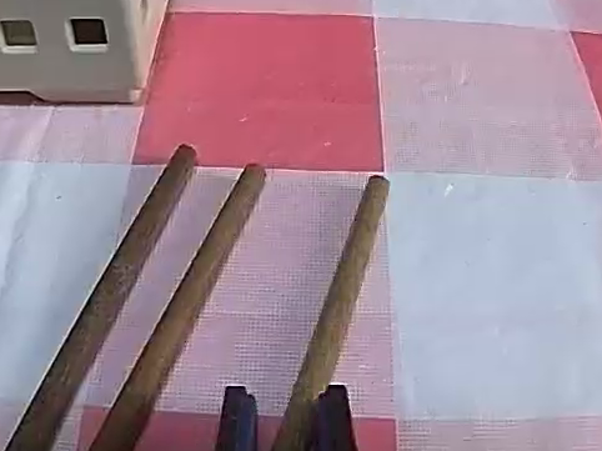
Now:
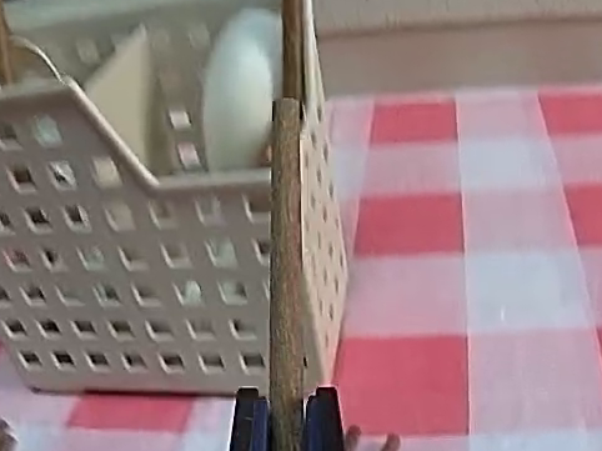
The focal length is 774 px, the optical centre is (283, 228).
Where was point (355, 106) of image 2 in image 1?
out of view
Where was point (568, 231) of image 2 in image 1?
out of view
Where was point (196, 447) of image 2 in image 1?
out of view
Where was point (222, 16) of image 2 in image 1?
out of view
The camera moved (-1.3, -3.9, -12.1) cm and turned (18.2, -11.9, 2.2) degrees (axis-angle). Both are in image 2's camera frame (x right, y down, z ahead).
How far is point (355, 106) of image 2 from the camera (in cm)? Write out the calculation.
Match in image 1: out of view, so can't triangulate
Depth ≈ 52.6 cm
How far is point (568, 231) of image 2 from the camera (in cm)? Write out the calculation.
Match in image 1: out of view, so can't triangulate
Depth ≈ 36.9 cm
